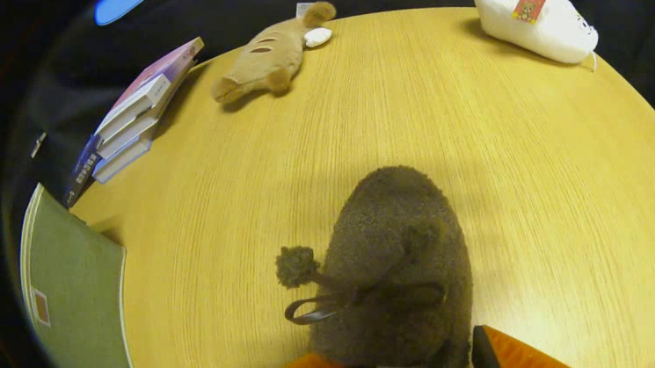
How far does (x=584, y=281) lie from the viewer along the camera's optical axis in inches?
5.09

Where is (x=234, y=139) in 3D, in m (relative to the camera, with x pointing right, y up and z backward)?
(-0.122, 0.065, -0.351)

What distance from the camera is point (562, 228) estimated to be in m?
0.158

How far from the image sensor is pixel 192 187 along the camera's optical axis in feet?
1.077

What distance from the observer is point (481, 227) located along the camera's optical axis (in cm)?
18.3

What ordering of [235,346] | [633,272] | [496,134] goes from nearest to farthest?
[633,272] < [235,346] < [496,134]

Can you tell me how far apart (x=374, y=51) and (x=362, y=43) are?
45 mm

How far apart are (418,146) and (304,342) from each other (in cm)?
20.8

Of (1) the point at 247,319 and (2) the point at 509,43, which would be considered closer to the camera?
(1) the point at 247,319

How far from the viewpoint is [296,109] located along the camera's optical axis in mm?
340

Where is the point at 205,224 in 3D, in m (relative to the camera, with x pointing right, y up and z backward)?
(-0.133, -0.042, -0.285)

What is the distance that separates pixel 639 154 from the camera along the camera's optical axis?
15.9cm

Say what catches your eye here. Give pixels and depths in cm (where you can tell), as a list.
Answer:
- fuzzy brown shoe (395, 259)
- wooden counter (563, 180): 17.9 cm
- plush toy (267, 57): 35.5 cm

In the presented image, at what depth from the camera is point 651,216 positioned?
125mm

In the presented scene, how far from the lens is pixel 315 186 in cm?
25.7

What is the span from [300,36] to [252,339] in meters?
0.457

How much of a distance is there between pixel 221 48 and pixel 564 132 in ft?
2.460

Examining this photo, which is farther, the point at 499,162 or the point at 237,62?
the point at 237,62
